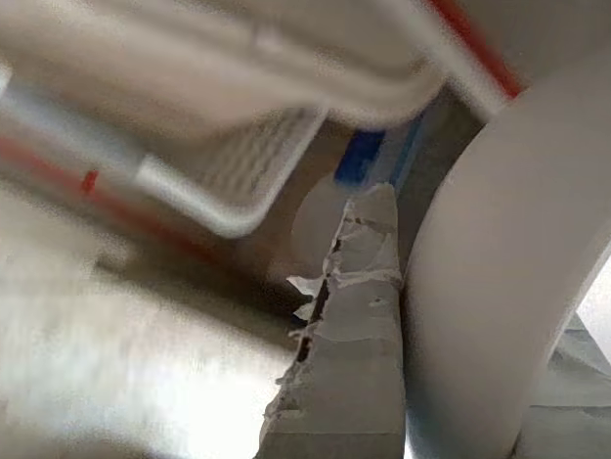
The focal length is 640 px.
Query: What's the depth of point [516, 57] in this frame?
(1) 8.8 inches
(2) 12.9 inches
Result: (1)
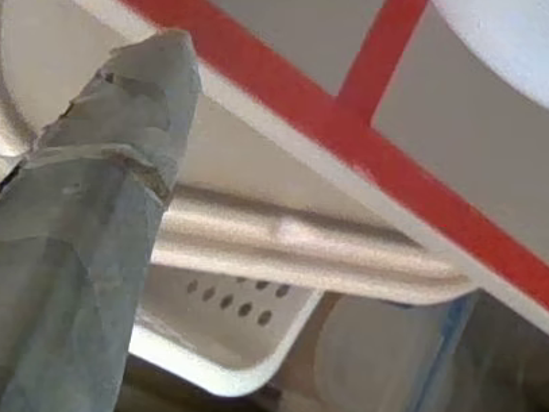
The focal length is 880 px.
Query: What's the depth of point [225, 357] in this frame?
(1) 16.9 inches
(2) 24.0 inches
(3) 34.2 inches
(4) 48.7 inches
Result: (1)
